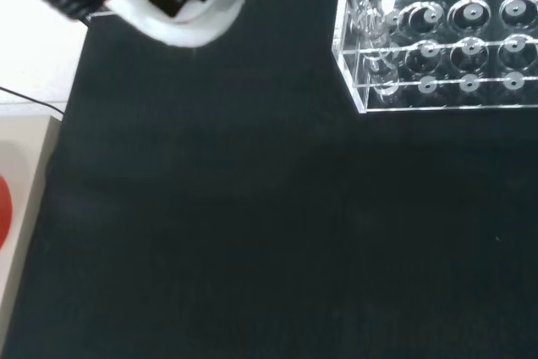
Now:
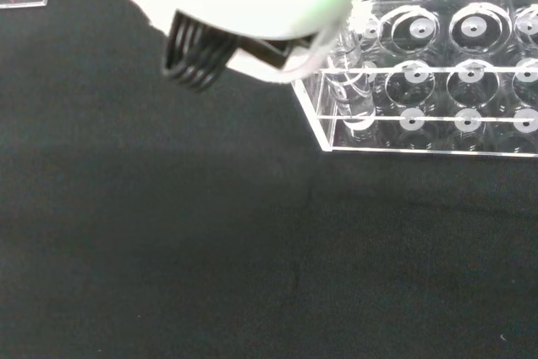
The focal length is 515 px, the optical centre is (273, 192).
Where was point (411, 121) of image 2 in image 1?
[427, 86]
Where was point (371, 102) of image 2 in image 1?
[396, 73]
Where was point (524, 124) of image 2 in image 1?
[512, 83]
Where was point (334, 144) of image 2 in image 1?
[368, 107]
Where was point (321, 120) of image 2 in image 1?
[358, 88]
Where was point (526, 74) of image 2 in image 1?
[513, 46]
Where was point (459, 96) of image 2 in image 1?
[463, 65]
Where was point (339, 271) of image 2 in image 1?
[376, 202]
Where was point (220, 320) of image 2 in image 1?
[287, 244]
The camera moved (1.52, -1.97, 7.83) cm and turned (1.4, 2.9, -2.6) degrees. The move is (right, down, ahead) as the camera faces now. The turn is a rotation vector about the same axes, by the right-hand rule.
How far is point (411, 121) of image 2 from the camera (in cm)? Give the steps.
Match in image 1: (427, 86)
Lens distortion: small
With the camera's turn undone = (427, 86) rotated by (-1.4, -2.9, 2.6) degrees = (403, 107)
Parallax in y = 107 − 121 = -14 px
Pixels from centre = 107 − 192 = -85 px
Depth = (focal length × move down − pixels from centre × move ahead) / parallax = (515 × (-1.97) − (-85) × 7.83) / (-14) = (-1014.55 − (-665.55)) / (-14) = -349 / (-14) = 24.9 cm
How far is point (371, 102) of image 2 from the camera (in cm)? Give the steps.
Match in image 1: (396, 73)
Lens distortion: small
With the camera's turn undone = (396, 73) rotated by (-1.4, -2.9, 2.6) degrees = (373, 92)
Parallax in y = 92 − 102 = -10 px
Pixels from centre = 92 − 192 = -100 px
Depth = (focal length × move down − pixels from centre × move ahead) / parallax = (515 × (-1.97) − (-100) × 7.83) / (-10) = (-1014.55 − (-783)) / (-10) = -231.55 / (-10) = 23.2 cm
